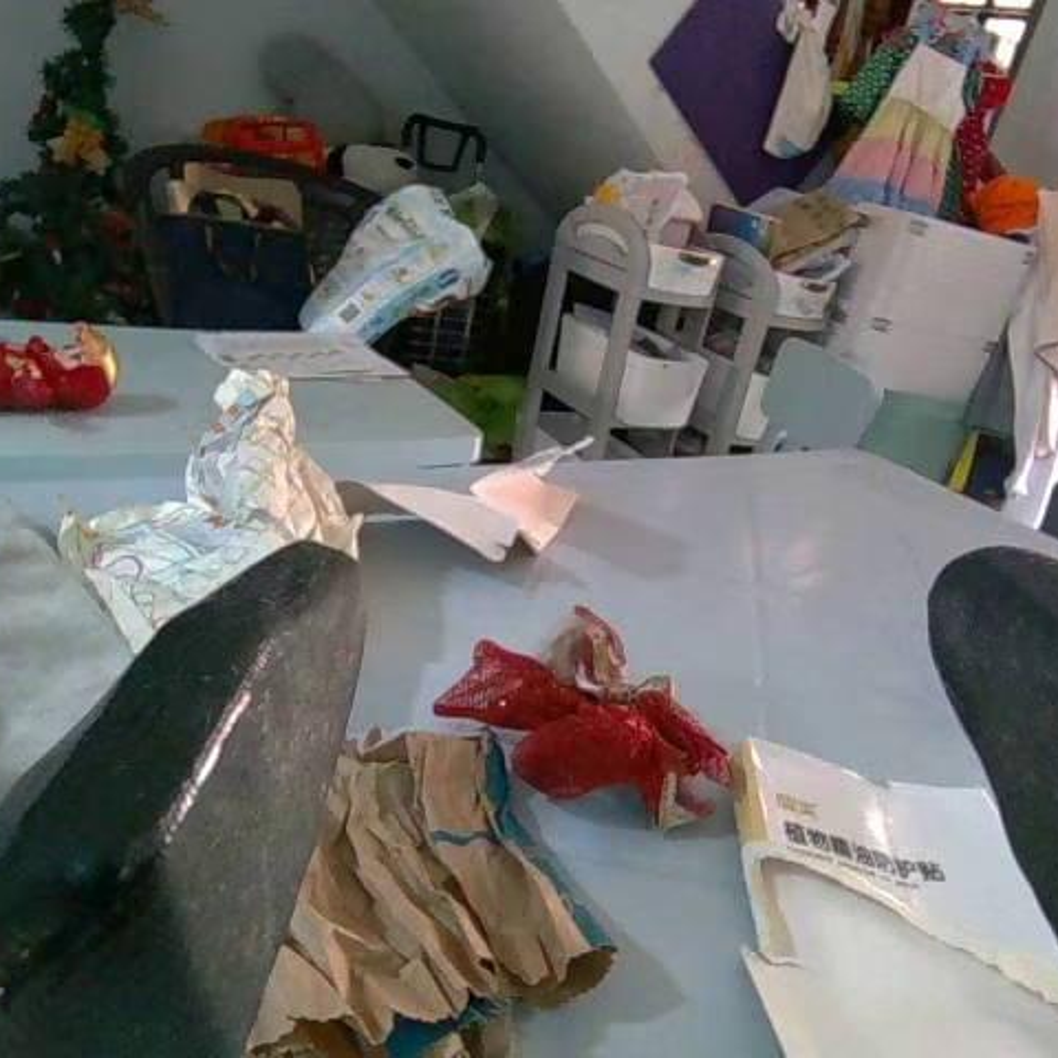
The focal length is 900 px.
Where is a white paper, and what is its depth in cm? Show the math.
Location: (294, 353)
Edge pixels: (203, 352), (384, 358)
Size in pixels = sqrt((384 - 203)^2 + (358 - 352)^2) = 181 px
Physical size ≈ 28.7 cm
Distance from the camera = focal length * physical size / size in pixels = 900 * 28.7 / 181 = 142.7 cm
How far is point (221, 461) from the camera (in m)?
0.35
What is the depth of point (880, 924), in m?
0.26
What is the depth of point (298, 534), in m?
0.31
